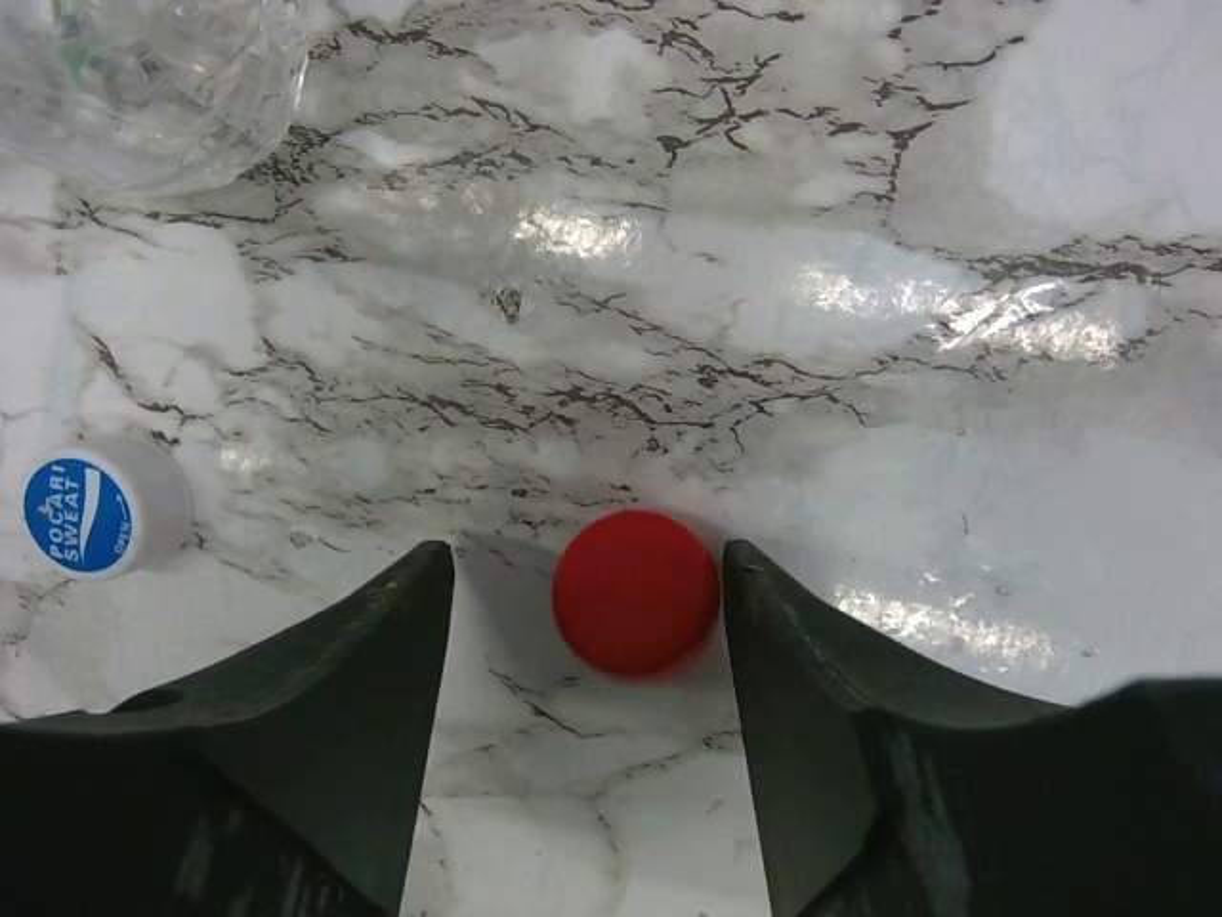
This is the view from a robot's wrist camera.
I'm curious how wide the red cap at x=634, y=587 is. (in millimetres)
32 mm
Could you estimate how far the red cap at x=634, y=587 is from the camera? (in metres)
0.141 m
